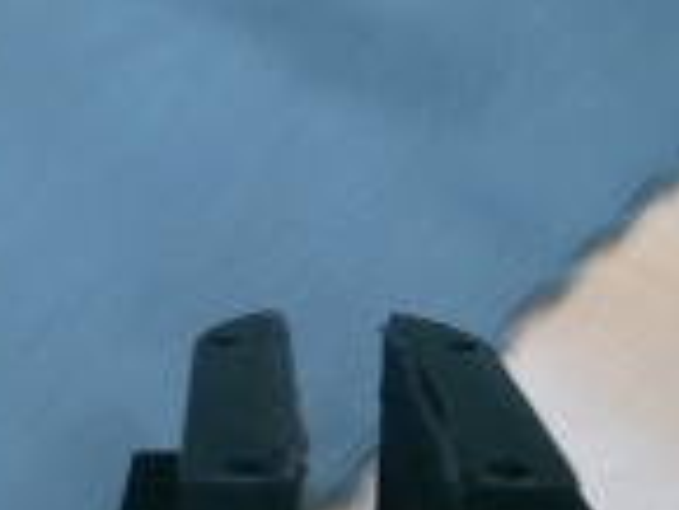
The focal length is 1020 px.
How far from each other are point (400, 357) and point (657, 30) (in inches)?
4.15

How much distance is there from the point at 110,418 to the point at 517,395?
0.063 metres

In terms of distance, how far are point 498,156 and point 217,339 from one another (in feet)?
0.243

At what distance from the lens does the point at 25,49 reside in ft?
0.545

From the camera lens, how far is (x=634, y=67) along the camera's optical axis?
17.0cm

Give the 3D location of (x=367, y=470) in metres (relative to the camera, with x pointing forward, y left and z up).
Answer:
(0.123, -0.003, -0.026)

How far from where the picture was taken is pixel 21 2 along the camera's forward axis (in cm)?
17.3

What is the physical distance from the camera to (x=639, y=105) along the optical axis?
16.5cm

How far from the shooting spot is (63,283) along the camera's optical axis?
140 mm

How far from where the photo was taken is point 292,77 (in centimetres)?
16.5

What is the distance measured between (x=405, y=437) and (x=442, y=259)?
0.061 meters

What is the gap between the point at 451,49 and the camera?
170 mm

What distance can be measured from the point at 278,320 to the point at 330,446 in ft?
0.100

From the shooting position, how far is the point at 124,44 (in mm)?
168

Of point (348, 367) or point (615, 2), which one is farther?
point (615, 2)

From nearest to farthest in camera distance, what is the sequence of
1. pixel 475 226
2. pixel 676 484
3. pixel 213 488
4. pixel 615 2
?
1. pixel 213 488
2. pixel 676 484
3. pixel 475 226
4. pixel 615 2

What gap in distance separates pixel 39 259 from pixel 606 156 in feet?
0.278

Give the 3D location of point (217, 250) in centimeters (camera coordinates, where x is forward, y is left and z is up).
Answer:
(14.4, 1.7, 0.0)

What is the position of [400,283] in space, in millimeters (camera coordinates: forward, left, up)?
(143, -8, -4)

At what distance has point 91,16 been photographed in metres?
0.172

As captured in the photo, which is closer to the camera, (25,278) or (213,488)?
(213,488)

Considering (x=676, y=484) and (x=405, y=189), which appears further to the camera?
(x=405, y=189)

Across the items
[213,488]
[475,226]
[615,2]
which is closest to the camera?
[213,488]
